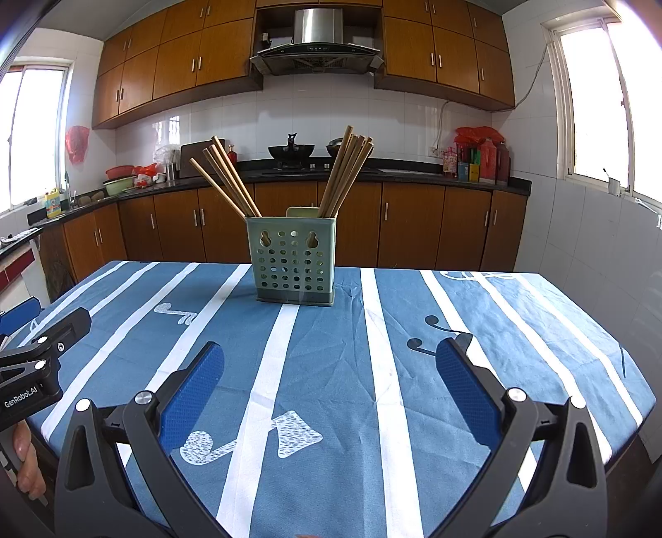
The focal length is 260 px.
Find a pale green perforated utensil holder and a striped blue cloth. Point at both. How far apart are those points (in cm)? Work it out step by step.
Pale green perforated utensil holder: at (293, 249), depth ≈ 36.5 cm
Striped blue cloth: at (327, 428), depth ≈ 20.3 cm
Gap across the image ≈ 18.3 cm
Depth gap = 36.5 - 20.3 = 16.2 cm
Distance = √(gap across the image² + depth gap²) = √(18.3² + 16.2²) = 24.4 cm
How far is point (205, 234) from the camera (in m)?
1.494
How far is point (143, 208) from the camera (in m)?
1.392
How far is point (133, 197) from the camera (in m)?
1.353
